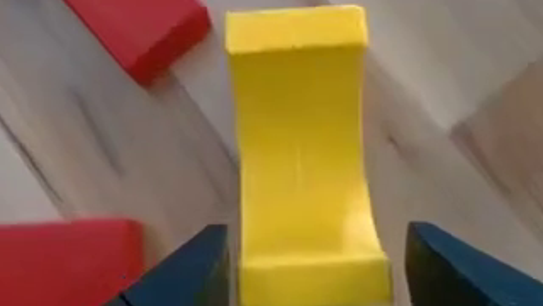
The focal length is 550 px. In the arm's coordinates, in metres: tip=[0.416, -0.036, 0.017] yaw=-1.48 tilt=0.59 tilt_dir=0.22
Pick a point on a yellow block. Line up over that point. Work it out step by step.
Yellow block: at (316, 262)
Where the gripper would land: (324, 245)
Offset right in the image ~ -0.001 m
Offset up in the image ~ -0.003 m
Image right, in the arm's axes = (cos(yaw), sin(yaw)) = (cos(-1.48), sin(-1.48)) = (0.091, -0.996)
Image up, in the arm's axes = (-sin(yaw), cos(yaw)) = (0.996, 0.091)
Move = offset right * image right + offset up * image up = -0.001 * (0.091, -0.996) + (-0.003) * (0.996, 0.091) = (-0.003, 0.001) m
Goal = tip + move = (0.416, -0.036) + (-0.003, 0.001) = (0.413, -0.035) m
Length of the move = sqrt((-0.003)**2 + 0.001**2) = 0.003 m
Lined up before moving (within 0.02 m)? 0.003 < 0.02, so yes
